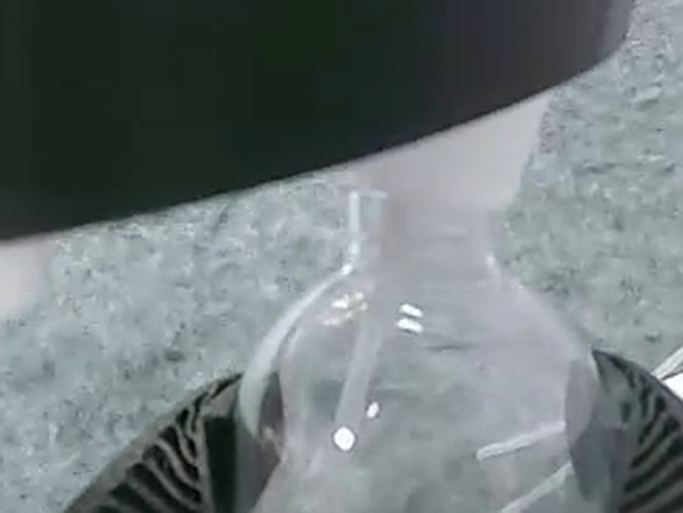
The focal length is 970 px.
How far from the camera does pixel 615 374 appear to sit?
11.9cm

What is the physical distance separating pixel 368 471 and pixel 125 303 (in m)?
0.214

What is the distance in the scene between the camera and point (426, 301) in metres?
0.111

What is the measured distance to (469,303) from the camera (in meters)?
0.111

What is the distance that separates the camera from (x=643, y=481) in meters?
0.101

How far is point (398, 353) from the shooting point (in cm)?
11.1

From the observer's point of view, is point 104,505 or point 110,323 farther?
point 110,323

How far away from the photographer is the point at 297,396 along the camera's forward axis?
11.4 cm

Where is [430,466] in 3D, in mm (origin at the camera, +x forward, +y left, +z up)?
(111, -10, -24)

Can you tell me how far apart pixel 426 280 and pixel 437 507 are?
2.6 cm

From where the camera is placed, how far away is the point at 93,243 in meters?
0.326

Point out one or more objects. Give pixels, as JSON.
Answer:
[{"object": "clear bottle", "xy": [409, 447]}]

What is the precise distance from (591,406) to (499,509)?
0.053 feet

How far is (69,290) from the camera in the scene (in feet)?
1.038

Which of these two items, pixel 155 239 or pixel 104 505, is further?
pixel 155 239

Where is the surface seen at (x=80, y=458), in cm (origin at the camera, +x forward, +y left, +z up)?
(28.4, 7.1, -5.5)
